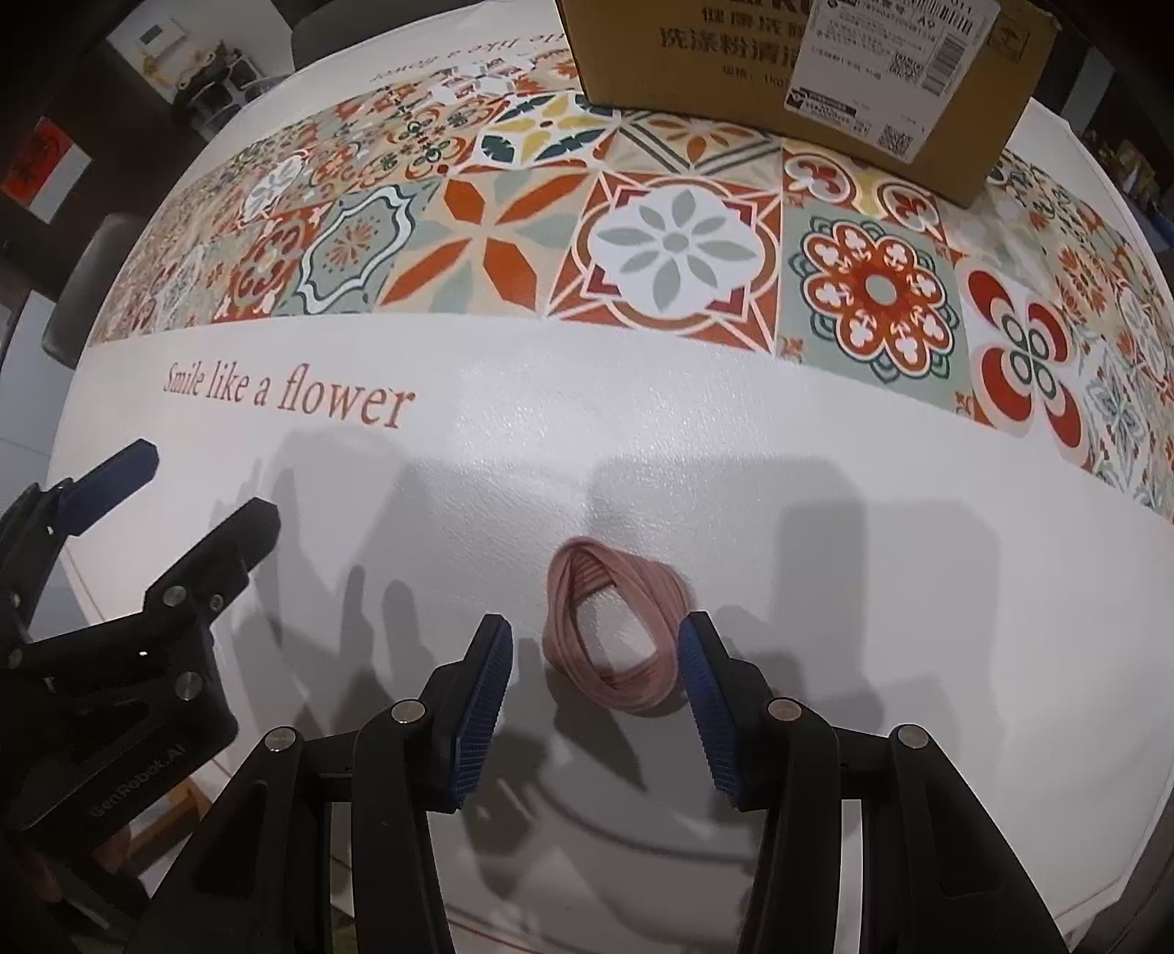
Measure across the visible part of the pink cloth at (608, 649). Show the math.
Real size ≈ 4.9 cm
Edge pixels: (599, 704), (625, 552)
Size in the image = sqrt((625 - 599)^2 + (704 - 552)^2) = 154 px
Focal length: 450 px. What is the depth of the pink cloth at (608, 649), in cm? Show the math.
Depth = focal length * real size / size in the image = 450 * 4.9 / 154 = 14.3 cm
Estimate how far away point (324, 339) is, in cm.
18.5
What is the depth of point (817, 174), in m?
0.16
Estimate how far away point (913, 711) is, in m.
0.12
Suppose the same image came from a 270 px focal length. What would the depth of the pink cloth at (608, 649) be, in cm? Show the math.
Depth = focal length * real size / size in the image = 270 * 4.9 / 154 = 8.6 cm
